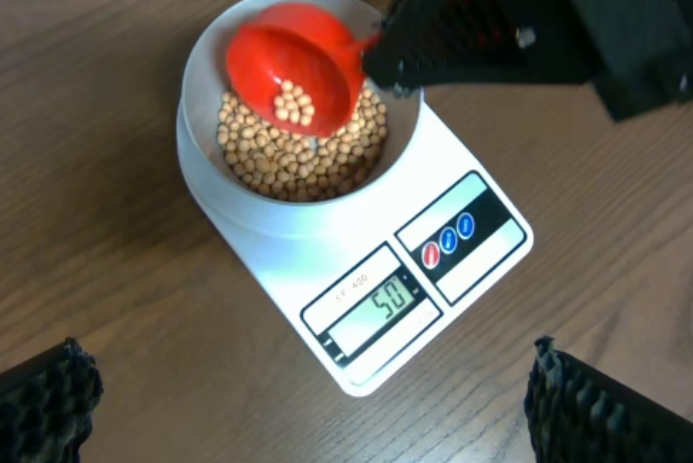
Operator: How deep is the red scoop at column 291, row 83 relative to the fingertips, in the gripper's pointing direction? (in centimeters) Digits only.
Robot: 15.9
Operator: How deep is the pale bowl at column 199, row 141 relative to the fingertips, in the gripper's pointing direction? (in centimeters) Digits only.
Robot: 14.9
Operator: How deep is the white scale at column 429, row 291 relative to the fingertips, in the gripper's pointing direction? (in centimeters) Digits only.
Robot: 15.5
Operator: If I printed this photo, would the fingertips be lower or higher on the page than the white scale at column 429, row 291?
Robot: Lower
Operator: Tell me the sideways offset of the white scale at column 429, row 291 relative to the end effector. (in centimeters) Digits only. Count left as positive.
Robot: -6.7
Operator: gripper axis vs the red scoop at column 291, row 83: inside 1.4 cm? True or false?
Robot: False
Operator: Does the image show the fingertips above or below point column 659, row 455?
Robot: Above
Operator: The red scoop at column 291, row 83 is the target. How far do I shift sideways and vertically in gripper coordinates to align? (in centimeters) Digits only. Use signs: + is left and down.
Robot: 1.2, -3.0
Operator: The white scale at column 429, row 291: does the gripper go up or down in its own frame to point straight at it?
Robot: down
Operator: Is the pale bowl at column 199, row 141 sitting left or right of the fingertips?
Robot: left
